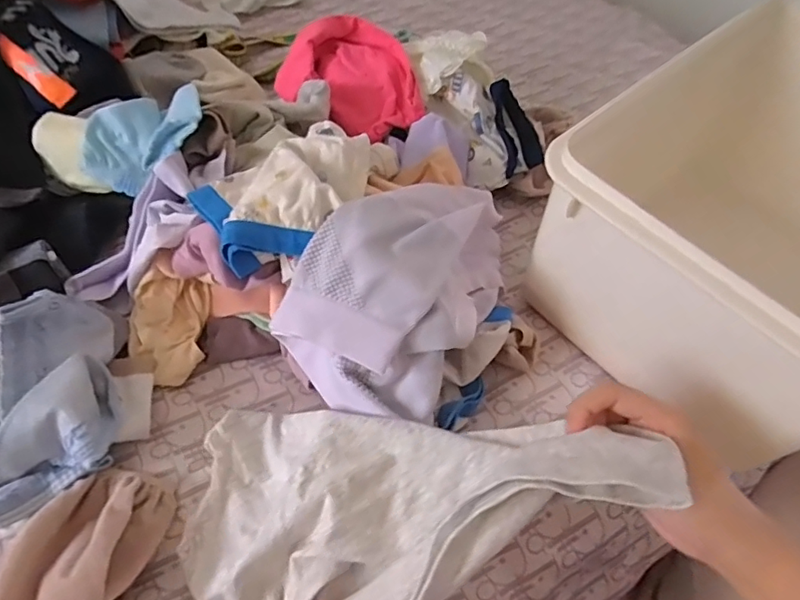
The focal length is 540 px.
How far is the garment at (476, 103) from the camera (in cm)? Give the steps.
Opposite edges: (437, 32), (527, 195)
Actual span ≈ 21.2 cm
Apparent span = √((527 - 437)² + (195 - 32)²) = 186 px
Distance from the camera = focal length · actual span / apparent span = 540 · 21.2 / 186 = 61.5 cm
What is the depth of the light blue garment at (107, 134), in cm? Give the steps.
Opposite edges: (33, 146), (202, 112)
Actual span ≈ 16.2 cm
Apparent span = √((202 - 33)² + (146 - 112)²) = 172 px
Distance from the camera = focal length · actual span / apparent span = 540 · 16.2 / 172 = 50.9 cm
